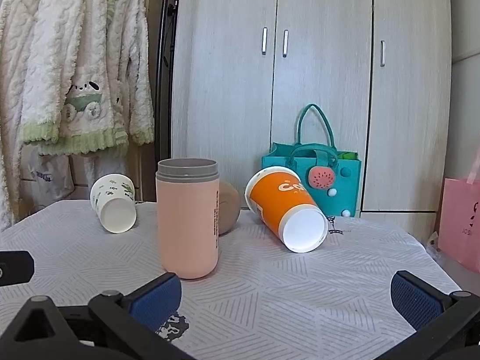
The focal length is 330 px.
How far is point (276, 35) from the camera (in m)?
1.03
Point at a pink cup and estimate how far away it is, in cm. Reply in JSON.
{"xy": [188, 218], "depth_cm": 28.6}
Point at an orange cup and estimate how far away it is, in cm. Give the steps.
Pixel: (288, 209)
Edges: (267, 227), (307, 191)
Size in the image = sqrt((307 - 267)**2 + (227 - 191)**2) = 54 px
Actual size ~ 6.9 cm
Depth = focal length * actual size / size in the image = 330 * 6.9 / 54 = 42.2 cm
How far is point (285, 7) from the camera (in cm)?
100.4
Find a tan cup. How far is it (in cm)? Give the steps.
Pixel: (229, 213)
Edges: (229, 231), (230, 183)
Size in the image = sqrt((230 - 229)**2 + (231 - 183)**2) = 48 px
Actual size ~ 6.4 cm
Depth = focal length * actual size / size in the image = 330 * 6.4 / 48 = 44.0 cm
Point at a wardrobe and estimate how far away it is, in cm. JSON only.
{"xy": [316, 26], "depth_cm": 103.1}
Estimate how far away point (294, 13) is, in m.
1.01
